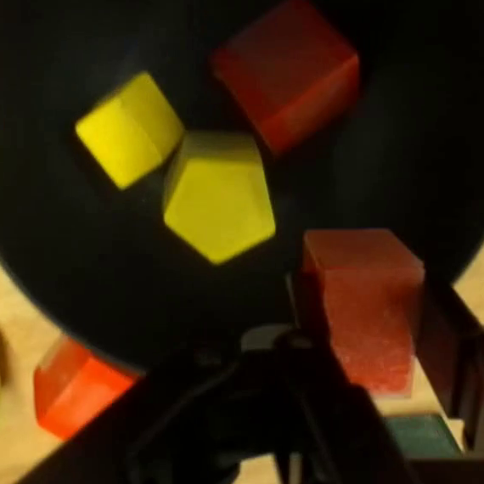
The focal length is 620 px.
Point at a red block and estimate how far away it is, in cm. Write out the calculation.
Location: (285, 66)
Edge pixels: (254, 22), (328, 122)
Size in the image = √((328 − 254)² + (122 − 22)²) = 124 px
Real size ≈ 4.4 cm
Depth = focal length × real size / size in the image = 620 × 4.4 / 124 = 22.0 cm
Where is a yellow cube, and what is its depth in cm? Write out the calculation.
Location: (131, 127)
Edge pixels: (95, 158), (169, 104)
Size in the image = √((169 − 95)² + (158 − 104)²) = 92 px
Real size ≈ 3.5 cm
Depth = focal length × real size / size in the image = 620 × 3.5 / 92 = 23.6 cm
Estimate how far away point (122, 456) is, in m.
0.092
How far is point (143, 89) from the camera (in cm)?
23.0
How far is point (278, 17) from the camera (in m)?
0.223
